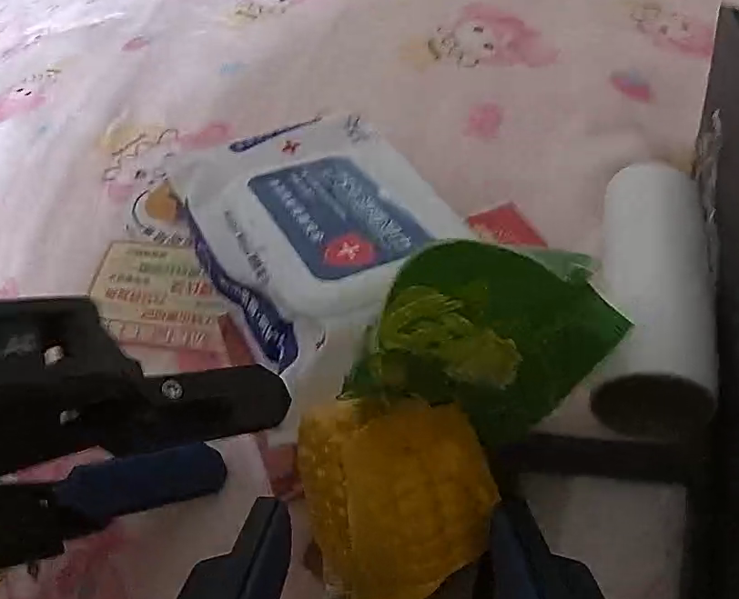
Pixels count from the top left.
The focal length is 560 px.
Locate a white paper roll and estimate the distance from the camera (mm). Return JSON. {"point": [656, 299], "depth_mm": 158}
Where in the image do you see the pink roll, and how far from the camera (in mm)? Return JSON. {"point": null, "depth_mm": null}
